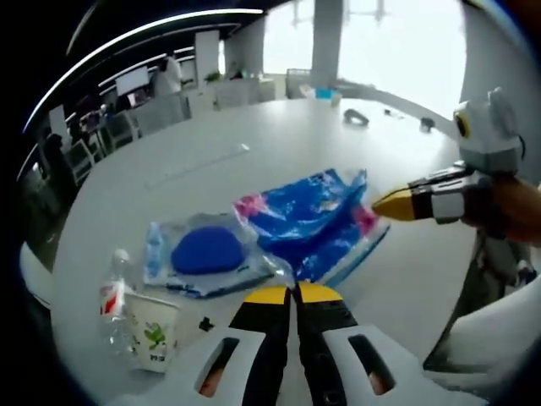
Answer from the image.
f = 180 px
Give an estimate of the distance between the sponge bag at column 203, row 253 and the spot at pixel column 207, row 67. Tell me briefly. Answer: They're about 215.5 inches apart.
Give an estimate of the distance between the table at column 253, row 135 and the blue packet at column 308, row 222. Tell me briefly. Answer: They're about 18.8 inches apart.
Give an estimate of the distance between the spot at pixel column 204, row 287 and the spot at pixel column 209, row 212. Tell me briefly. Answer: They're about 5.5 inches apart.
Give an estimate of the distance between the spot at pixel column 297, row 112 and the spot at pixel column 428, row 185. Tell me briefly. Answer: They're about 30.4 inches apart.
Give an estimate of the distance between the spot at pixel column 361, row 108 and the spot at pixel column 250, row 246. Tell me briefly. Answer: They're about 46.5 inches apart.
